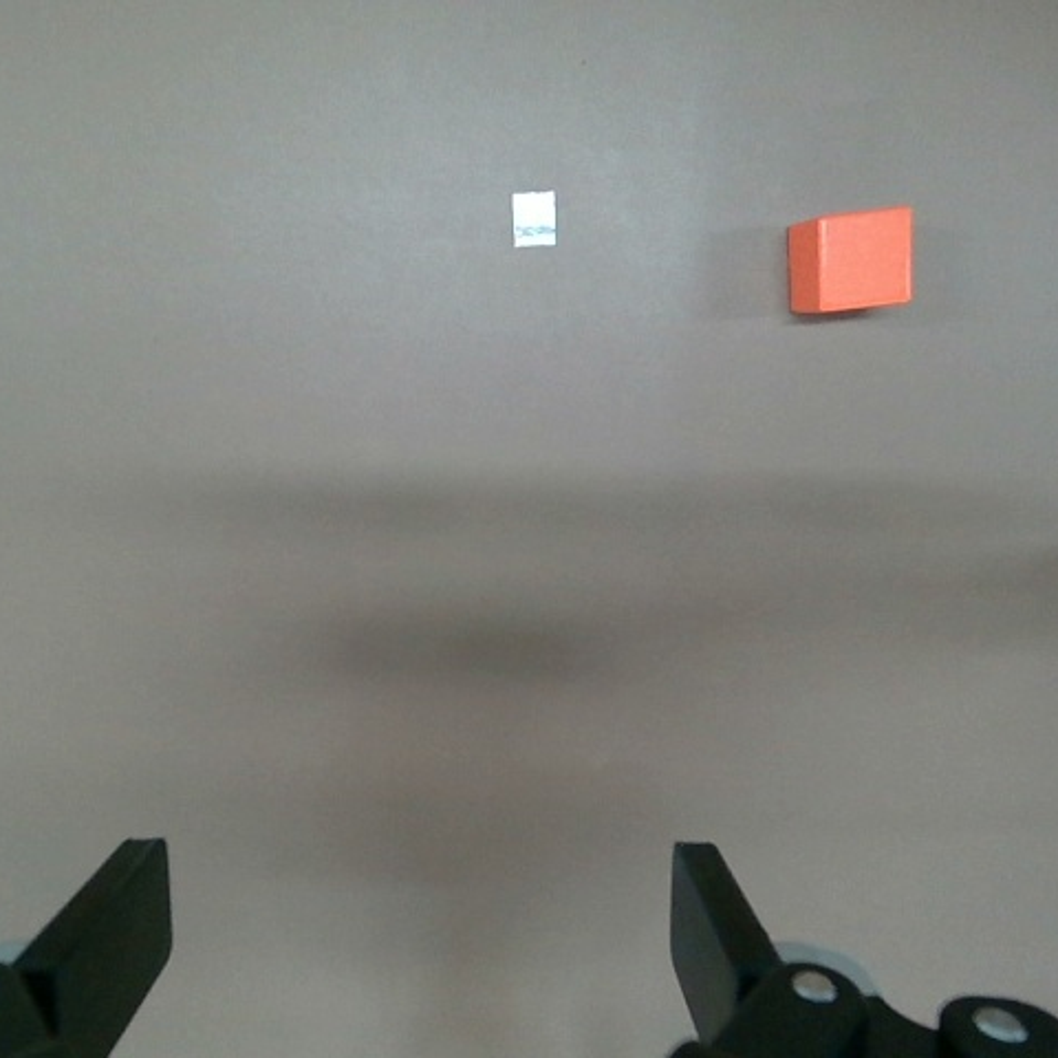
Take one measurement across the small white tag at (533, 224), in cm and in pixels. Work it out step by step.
True size ~ 3.0 cm
Edge pixels: (531, 191), (535, 246)
Apparent size = sqrt((535 - 531)**2 + (246 - 191)**2) = 55 px
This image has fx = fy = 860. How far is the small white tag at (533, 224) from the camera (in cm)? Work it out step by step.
Distance from the camera = focal length * true size / apparent size = 860 * 3.0 / 55 = 46.9 cm
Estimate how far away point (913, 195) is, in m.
0.480
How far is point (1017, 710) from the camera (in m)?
0.562
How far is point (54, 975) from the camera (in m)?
0.113
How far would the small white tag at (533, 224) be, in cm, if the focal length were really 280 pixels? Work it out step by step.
Distance from the camera = focal length * true size / apparent size = 280 * 3.0 / 55 = 15.3 cm
